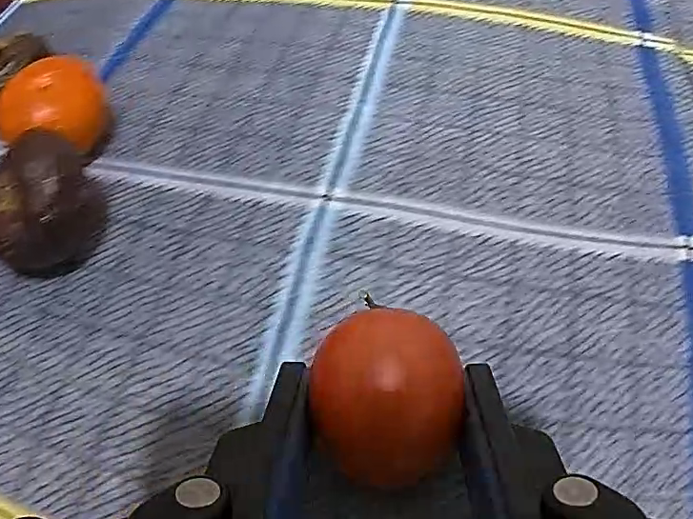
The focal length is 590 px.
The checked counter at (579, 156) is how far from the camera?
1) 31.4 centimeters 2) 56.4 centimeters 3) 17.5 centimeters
3
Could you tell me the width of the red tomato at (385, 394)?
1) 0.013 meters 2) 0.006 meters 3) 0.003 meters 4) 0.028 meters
4
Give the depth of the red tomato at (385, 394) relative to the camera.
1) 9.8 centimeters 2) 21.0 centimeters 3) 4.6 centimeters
1
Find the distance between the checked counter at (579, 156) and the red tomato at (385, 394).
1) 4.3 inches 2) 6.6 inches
1
